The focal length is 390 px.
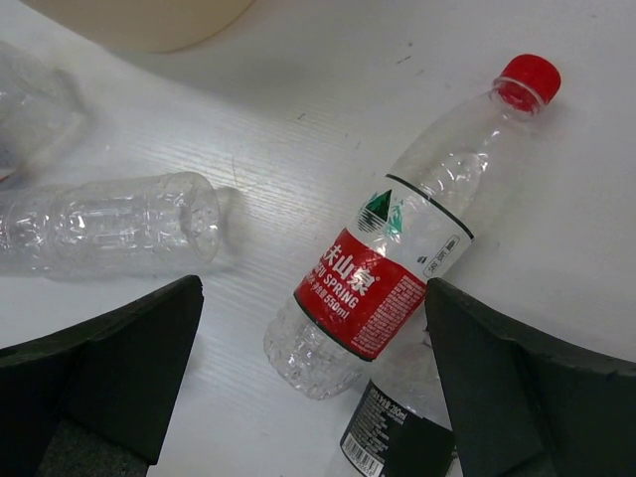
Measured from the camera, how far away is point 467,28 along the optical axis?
0.256 meters

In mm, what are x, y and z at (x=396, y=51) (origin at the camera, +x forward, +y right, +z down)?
(263, 47, -125)

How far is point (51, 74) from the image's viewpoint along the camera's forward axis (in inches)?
12.09

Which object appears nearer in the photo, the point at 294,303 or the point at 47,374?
the point at 47,374

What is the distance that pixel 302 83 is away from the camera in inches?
10.76

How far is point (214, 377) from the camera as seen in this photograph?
0.911 feet

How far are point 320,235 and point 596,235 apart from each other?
6.87 inches

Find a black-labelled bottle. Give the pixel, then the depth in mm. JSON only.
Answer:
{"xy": [394, 433], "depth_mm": 205}

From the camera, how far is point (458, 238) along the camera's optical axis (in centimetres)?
20.5

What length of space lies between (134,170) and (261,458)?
9.01 inches

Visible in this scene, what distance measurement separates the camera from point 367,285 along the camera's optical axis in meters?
0.203

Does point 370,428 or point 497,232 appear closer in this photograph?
point 370,428

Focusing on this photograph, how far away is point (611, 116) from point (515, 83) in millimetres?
80

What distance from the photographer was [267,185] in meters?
0.275

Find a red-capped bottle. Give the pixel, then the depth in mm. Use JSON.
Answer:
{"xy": [397, 247], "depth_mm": 202}

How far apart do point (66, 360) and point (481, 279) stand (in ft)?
0.760

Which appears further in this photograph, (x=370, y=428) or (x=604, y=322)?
(x=604, y=322)

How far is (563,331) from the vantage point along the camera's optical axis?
9.51 inches

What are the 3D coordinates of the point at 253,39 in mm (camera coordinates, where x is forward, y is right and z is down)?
(280, -53, -142)
